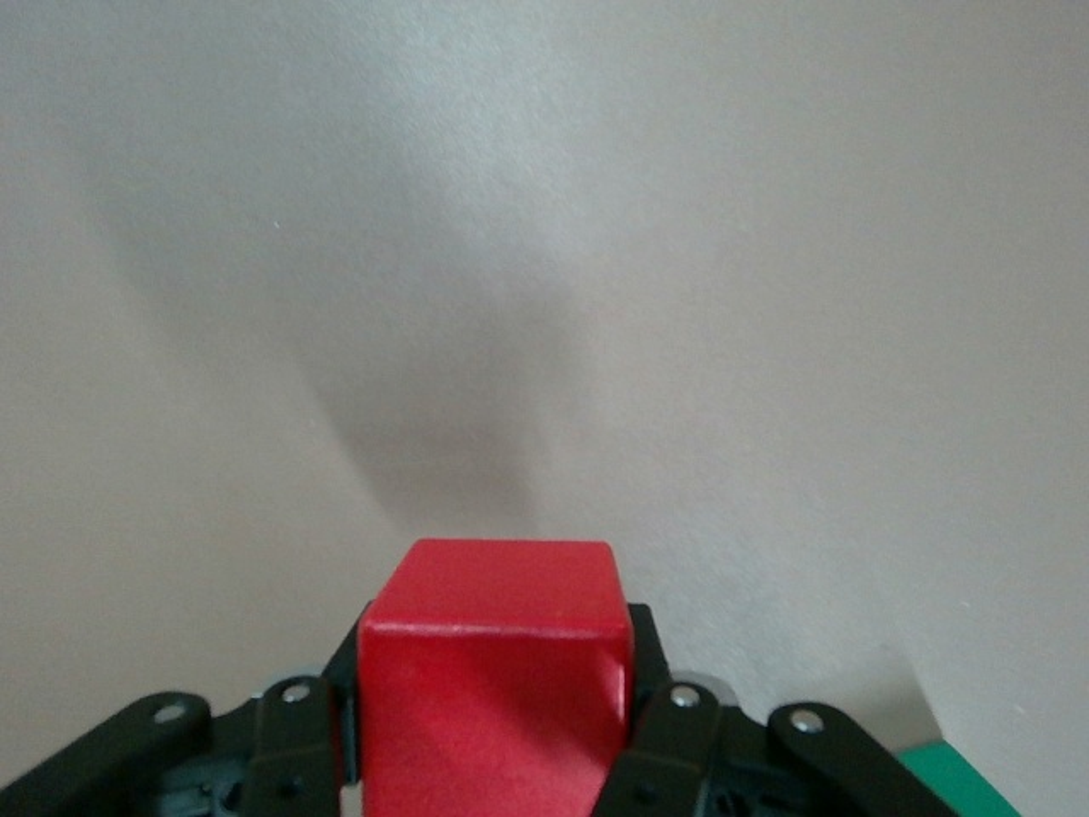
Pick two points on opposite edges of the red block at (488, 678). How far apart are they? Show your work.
Actual size: about 4.8 cm
Edge pixels: (361, 678), (632, 678)
Size in the image = 632 - 361 = 271 px
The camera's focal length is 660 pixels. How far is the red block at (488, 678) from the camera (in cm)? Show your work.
Depth = focal length * actual size / size in the image = 660 * 4.8 / 271 = 11.7 cm
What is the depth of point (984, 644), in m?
0.243
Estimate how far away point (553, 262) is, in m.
0.229
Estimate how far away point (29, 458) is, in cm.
24.0
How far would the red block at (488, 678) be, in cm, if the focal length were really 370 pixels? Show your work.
Depth = focal length * actual size / size in the image = 370 * 4.8 / 271 = 6.6 cm
